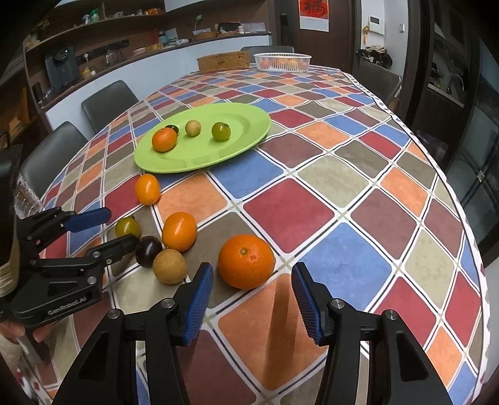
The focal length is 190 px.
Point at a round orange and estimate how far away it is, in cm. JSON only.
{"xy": [246, 261], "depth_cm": 12.0}
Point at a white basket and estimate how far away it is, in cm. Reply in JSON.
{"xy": [282, 61], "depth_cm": 59.4}
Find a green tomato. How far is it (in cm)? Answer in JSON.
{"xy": [127, 226], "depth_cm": 15.8}
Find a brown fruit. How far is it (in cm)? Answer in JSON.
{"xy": [170, 266], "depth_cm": 12.9}
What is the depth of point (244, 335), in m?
0.116
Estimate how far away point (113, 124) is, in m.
0.465
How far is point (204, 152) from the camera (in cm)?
24.7
